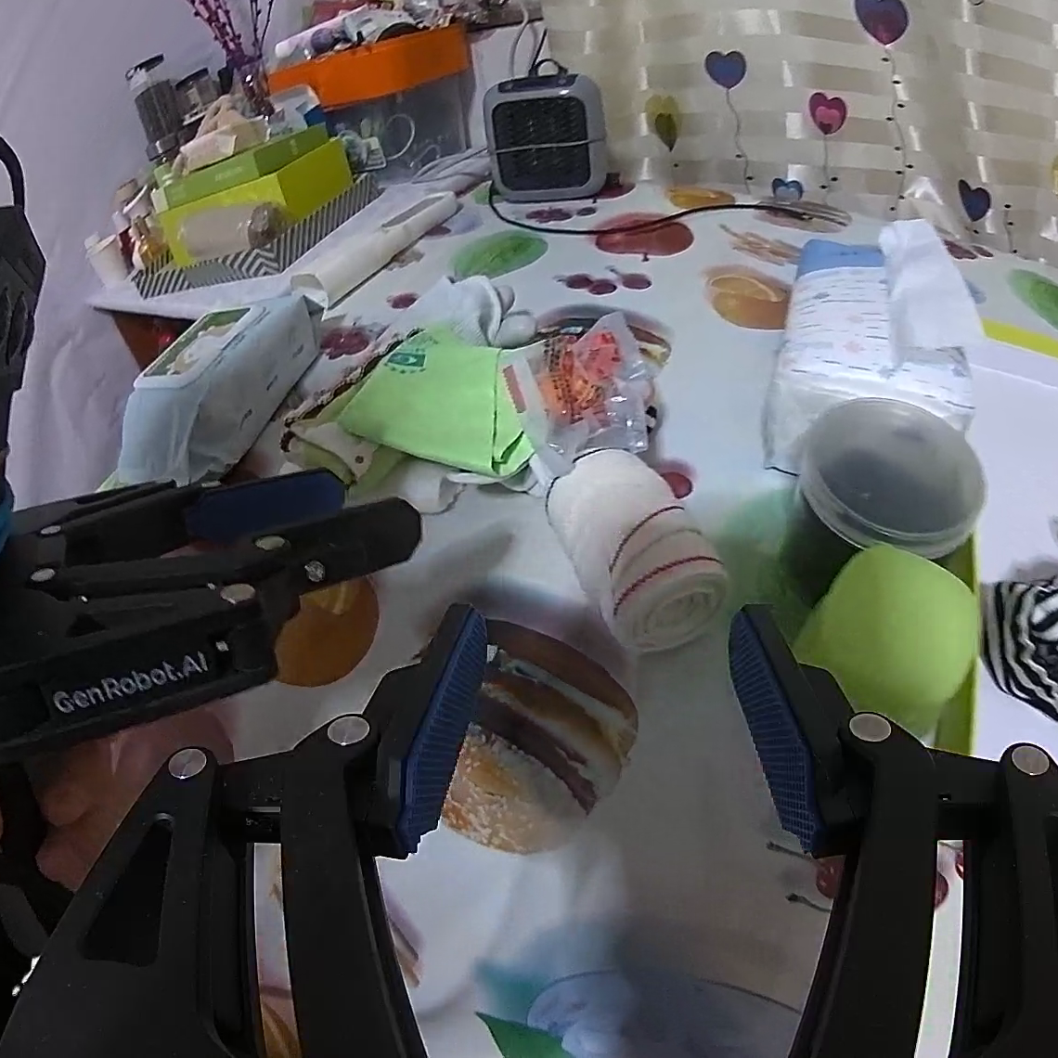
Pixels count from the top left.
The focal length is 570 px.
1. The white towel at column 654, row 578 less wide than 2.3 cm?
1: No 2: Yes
1
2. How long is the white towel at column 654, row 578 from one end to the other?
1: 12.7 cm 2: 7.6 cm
2
